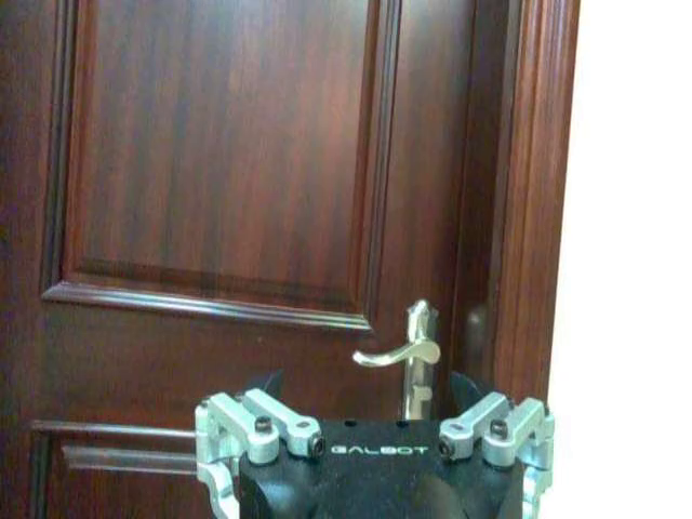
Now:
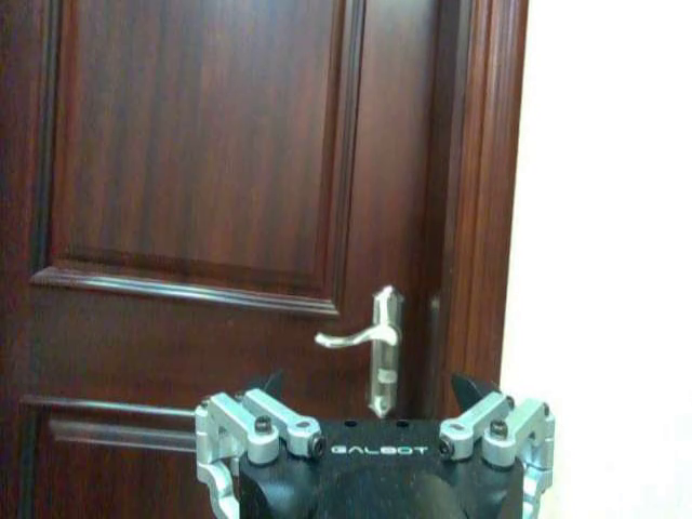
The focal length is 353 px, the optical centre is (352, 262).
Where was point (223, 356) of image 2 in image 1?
[251, 375]
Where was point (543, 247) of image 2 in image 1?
[591, 263]
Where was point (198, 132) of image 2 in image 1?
[224, 137]
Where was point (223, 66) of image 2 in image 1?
[251, 67]
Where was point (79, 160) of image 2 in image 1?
[95, 166]
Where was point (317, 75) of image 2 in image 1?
[350, 78]
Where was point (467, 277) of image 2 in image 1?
[517, 295]
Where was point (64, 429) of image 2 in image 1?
[79, 456]
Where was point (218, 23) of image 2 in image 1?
[246, 21]
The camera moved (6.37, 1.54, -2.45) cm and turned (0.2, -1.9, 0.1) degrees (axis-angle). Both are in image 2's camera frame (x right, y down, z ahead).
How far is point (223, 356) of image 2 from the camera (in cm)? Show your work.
In image 1: (251, 375)
Lens distortion: small, but non-square pixels can throw off triangulation
Estimated depth ≈ 50.0 cm
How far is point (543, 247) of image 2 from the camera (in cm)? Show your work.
In image 1: (591, 263)
Lens distortion: small
Without the rotation = (591, 263) rotated by (-0.2, 1.9, -0.1) degrees = (608, 264)
Parallax in x = 608 − 543 = 65 px
Pixels from centre = 608 − 352 = 256 px
Depth = (focal length × move right − pixels from centre × move ahead) ÷ parallax = (353 × 6.37 − 256 × (-2.45)) ÷ 65 = (2248.61 − (-627.2)) ÷ 65 = 2875.81 ÷ 65 = 44.2 cm
